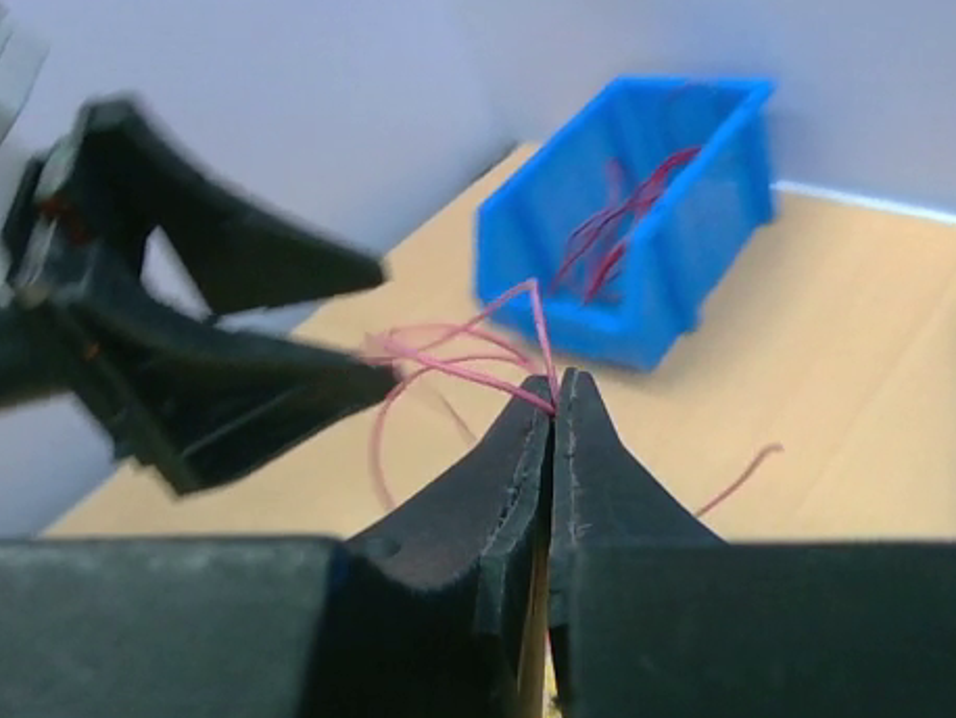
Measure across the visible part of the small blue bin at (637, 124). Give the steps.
Real span ≈ 17.5 cm
Edges: (550, 140), (730, 265)
Span in pixels = √((730 − 550)² + (265 − 140)²) = 219 px
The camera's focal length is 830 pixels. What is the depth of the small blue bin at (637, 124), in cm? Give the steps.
Depth = focal length × real span / span in pixels = 830 × 17.5 / 219 = 66.3 cm
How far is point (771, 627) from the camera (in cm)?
3.2
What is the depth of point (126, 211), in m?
0.30
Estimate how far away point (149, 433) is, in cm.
26.3
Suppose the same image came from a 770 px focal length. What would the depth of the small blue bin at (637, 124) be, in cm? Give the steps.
Depth = focal length × real span / span in pixels = 770 × 17.5 / 219 = 61.5 cm
